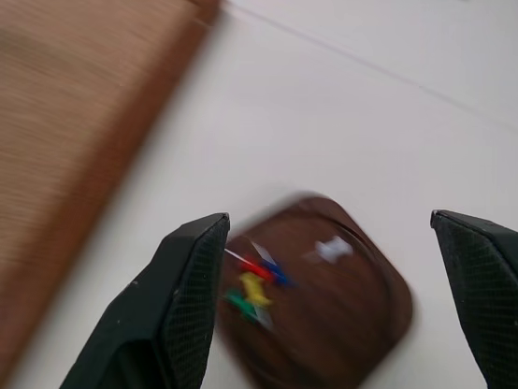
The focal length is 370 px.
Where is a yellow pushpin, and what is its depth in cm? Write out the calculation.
Position in the image: (252, 281)
Edges: (246, 272), (261, 306)
Size in pixels = sqrt((261 - 246)**2 + (306 - 272)**2) = 37 px
Real size ~ 1.7 cm
Distance from the camera = focal length * real size / size in pixels = 370 * 1.7 / 37 = 17.0 cm
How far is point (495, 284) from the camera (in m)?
0.072
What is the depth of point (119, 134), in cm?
18.7
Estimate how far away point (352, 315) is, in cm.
16.9
